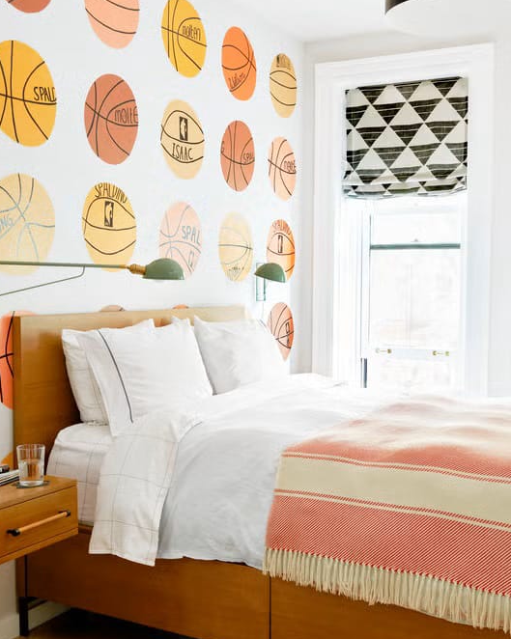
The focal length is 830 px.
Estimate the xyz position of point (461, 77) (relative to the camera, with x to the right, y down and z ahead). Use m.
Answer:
(1.11, -1.31, 4.57)

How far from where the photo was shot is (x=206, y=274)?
3.99 metres

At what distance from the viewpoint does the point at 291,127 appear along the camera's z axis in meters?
4.82

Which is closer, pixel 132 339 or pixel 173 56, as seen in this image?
pixel 132 339

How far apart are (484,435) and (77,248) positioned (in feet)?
5.28

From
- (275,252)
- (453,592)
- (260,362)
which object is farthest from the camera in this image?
(275,252)

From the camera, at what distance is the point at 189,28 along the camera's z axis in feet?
12.6

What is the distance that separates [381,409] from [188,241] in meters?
1.30

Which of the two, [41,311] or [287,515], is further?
[41,311]

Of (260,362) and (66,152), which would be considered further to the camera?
(260,362)

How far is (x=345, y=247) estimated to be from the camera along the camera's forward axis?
4.99 m

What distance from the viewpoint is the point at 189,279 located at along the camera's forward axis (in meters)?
3.86

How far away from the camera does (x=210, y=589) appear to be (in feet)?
8.04

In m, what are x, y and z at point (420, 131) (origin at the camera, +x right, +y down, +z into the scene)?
(0.92, -1.04, 4.69)

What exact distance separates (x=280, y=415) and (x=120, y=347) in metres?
0.62

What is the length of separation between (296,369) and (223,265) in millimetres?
1058

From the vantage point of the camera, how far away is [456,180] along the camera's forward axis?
460cm

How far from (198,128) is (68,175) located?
3.24ft

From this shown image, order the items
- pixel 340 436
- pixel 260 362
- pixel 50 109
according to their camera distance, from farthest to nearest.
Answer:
pixel 260 362 > pixel 50 109 > pixel 340 436

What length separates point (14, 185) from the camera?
2819mm

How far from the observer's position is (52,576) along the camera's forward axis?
8.98 feet

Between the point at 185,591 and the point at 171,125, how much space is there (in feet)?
6.74

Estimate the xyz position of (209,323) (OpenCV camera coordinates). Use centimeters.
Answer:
(-20, 2, 361)
